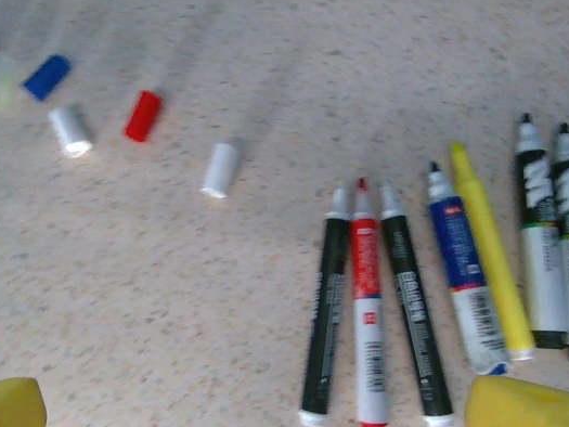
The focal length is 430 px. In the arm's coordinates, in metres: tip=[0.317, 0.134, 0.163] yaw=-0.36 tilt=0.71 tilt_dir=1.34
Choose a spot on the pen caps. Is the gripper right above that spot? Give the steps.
Pen caps: pixel (69, 130)
Going straight down, the gripper lands at: (284, 367)
Offset right in the picture ~ -0.137 m
Offset up in the picture ~ 0.151 m
Picture right, in the arm's axes = (cos(yaw), sin(yaw)) = (cos(-0.36), sin(-0.36)) = (0.936, -0.352)
Picture up, in the arm's axes = (-sin(yaw), cos(yaw)) = (0.352, 0.936)
Move = offset right * picture right + offset up * picture up = -0.137 * (0.936, -0.352) + 0.151 * (0.352, 0.936) = (-0.075, 0.190) m
Goal = tip + move = (0.317, 0.134) + (-0.075, 0.190) = (0.242, 0.324) m
Length of the move = sqrt((-0.075)**2 + 0.190**2) = 0.204 m
Lined up (within 0.02 m)? 0.204 >= 0.02, so no
